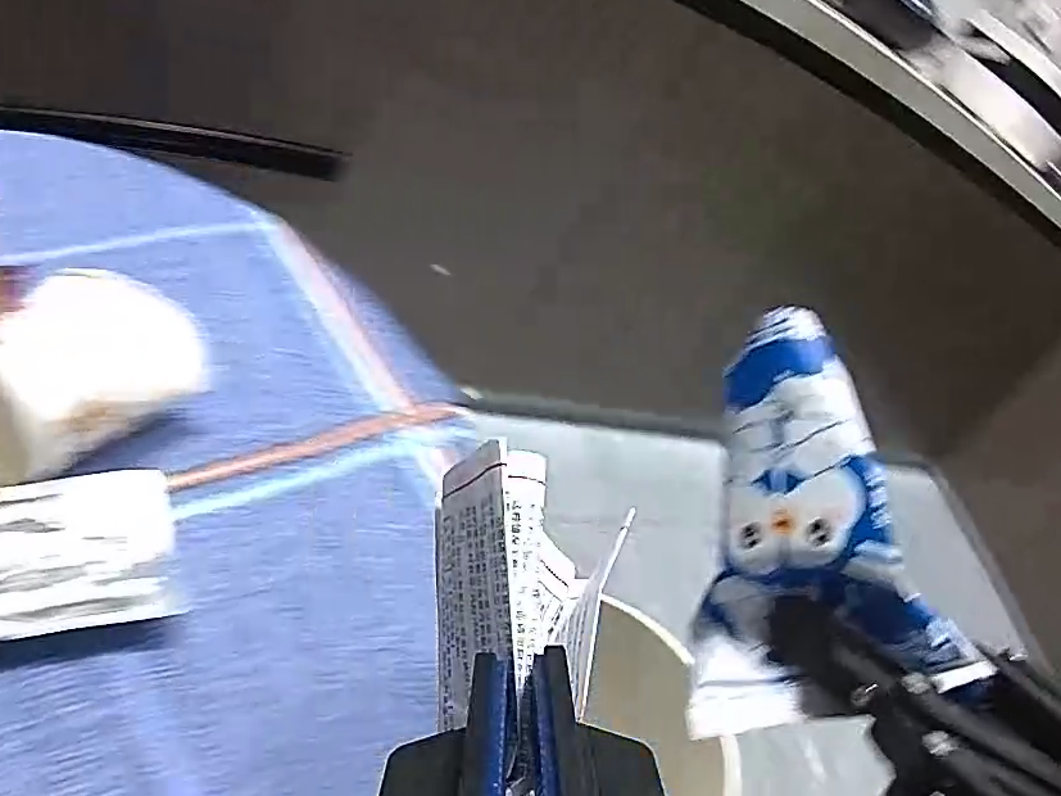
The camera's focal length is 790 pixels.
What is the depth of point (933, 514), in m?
1.778
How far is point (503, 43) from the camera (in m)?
0.746
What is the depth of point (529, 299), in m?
1.073
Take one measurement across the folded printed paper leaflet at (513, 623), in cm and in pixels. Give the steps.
Real size ≈ 3.0 cm
Endpoints: (438, 604), (594, 644)
Apparent size = √((594 - 438)² + (644 - 604)²) = 161 px
